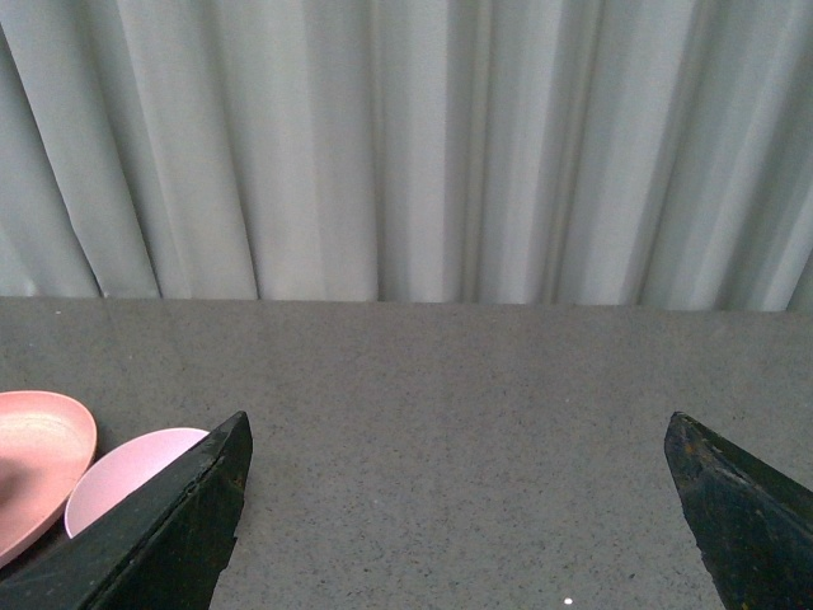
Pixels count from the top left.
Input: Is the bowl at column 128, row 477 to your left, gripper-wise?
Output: yes
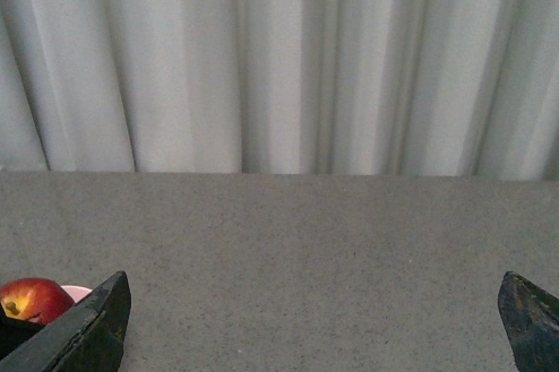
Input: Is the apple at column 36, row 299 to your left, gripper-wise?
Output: yes
